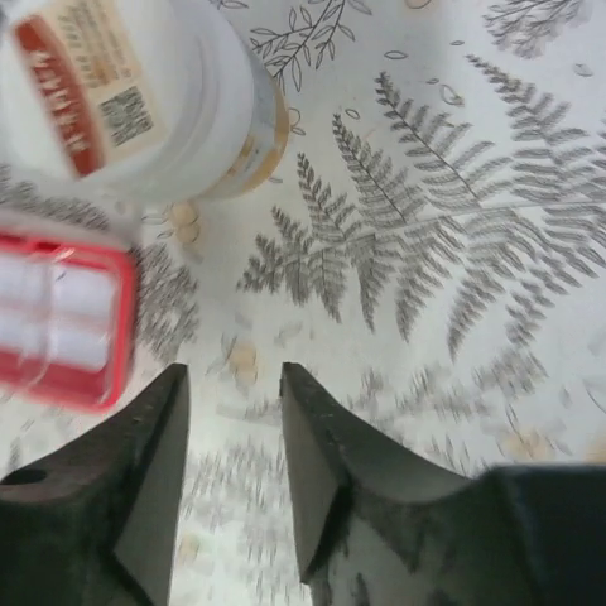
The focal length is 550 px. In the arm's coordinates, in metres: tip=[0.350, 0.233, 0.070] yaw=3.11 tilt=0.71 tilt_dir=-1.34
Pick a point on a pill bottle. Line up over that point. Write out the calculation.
Pill bottle: pixel (144, 112)
Going straight down, the gripper lands at: (273, 325)
Gap right in the image ≈ -0.006 m
Gap up in the image ≈ 0.063 m
Image right, in the arm's axes = (cos(yaw), sin(yaw)) = (cos(3.11), sin(3.11)) = (-1.000, 0.032)
Image up, in the arm's axes = (-sin(yaw), cos(yaw)) = (-0.032, -1.000)
Move = gap right × image right + gap up × image up = -0.006 × (-1.000, 0.032) + 0.063 × (-0.032, -1.000) = (0.004, -0.063) m
Goal = tip + move = (0.350, 0.233) + (0.004, -0.063) = (0.354, 0.170) m
Distance to move = √(0.004² + (-0.063)²) = 0.063 m
Lined up to begin with (within 0.02 m)? 0.063 ≥ 0.02, so no
